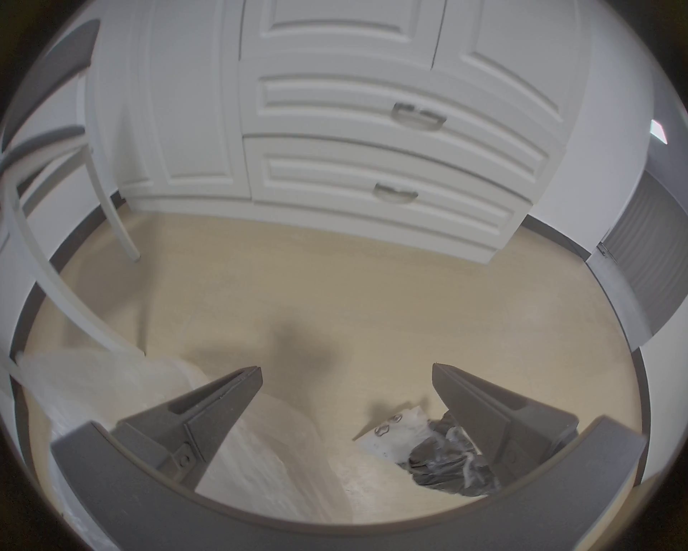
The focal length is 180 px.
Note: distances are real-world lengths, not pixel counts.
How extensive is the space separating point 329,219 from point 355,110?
29.4 cm

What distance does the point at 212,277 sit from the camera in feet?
1.31

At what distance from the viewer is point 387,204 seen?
46.1cm

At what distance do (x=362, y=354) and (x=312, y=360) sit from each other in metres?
0.09

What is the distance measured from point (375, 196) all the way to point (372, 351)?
36.3cm

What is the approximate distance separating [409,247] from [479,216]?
0.23 m

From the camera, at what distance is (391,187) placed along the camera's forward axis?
421 millimetres

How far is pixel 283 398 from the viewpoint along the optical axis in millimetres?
262

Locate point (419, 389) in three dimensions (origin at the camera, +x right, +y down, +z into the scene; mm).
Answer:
(136, 205, 290)

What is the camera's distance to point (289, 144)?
370 mm

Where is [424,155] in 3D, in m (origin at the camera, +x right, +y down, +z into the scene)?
(0.178, -0.265, 0.347)

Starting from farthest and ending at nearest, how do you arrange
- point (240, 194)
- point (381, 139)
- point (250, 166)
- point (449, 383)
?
point (240, 194) → point (250, 166) → point (381, 139) → point (449, 383)

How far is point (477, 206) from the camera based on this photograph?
0.41 m

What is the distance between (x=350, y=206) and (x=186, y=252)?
494 millimetres

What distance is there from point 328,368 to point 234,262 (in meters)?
0.35

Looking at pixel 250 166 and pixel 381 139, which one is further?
pixel 250 166

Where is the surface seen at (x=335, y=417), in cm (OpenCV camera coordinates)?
(-1.3, 22.3, 25.2)

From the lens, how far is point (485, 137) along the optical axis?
0.924 feet

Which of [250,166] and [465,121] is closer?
[465,121]

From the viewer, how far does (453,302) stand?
43.3cm

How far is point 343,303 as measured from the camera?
39.8cm

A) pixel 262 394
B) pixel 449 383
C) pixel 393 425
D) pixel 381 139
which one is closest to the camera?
pixel 449 383

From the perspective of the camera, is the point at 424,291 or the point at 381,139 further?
the point at 424,291
